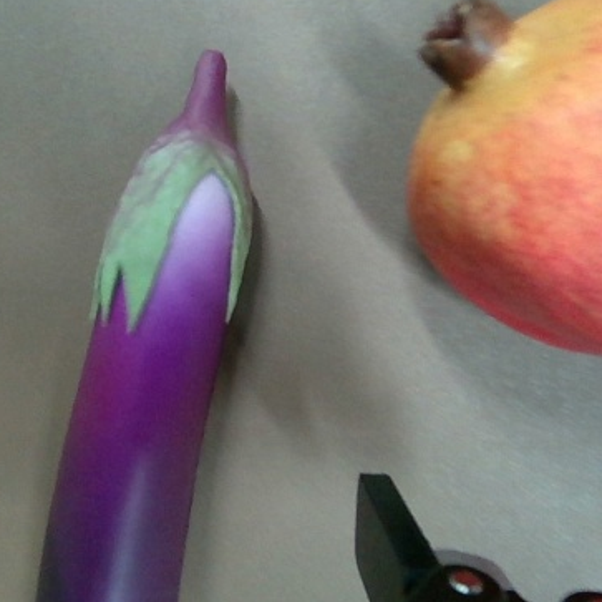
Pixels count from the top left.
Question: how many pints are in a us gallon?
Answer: there are 8 pints in a us gallon.

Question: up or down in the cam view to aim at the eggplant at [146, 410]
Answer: up

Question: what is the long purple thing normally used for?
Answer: it looks like an eggplant, which is normally cooked and eaten as a vegetable.

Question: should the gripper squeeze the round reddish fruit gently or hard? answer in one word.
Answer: gently

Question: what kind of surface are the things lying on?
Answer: a plain greyish surface

